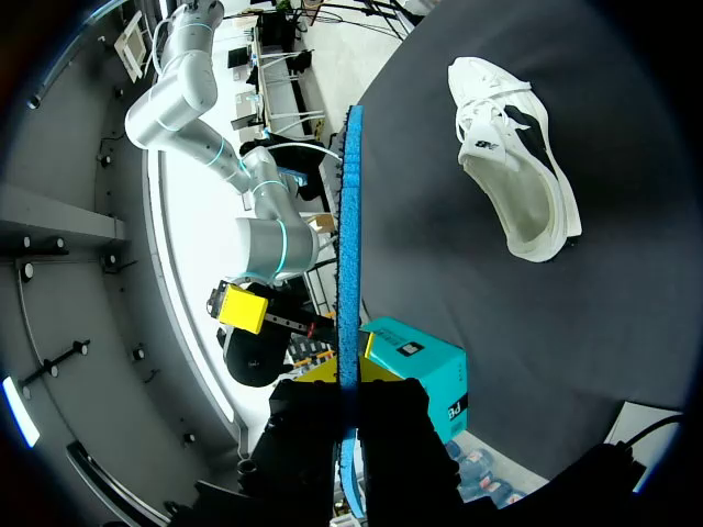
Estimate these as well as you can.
1. Estimate the camera's range to the surface at (450, 404). Measure in cm. Tell me briefly.
45 cm.
2. Tell me the distance from the viewpoint to the surface at (152, 294). Measure in cm. Tell me briefly.
Depth: 223 cm.
3. Depth estimate for the surface at (532, 363), please. Measure in cm. Tell me briefly.
It's about 28 cm away.
4. From the camera's point of view, which is nearer: the surface at (182, 292) or the surface at (158, 300)? Tell me briefly.
The surface at (158, 300).
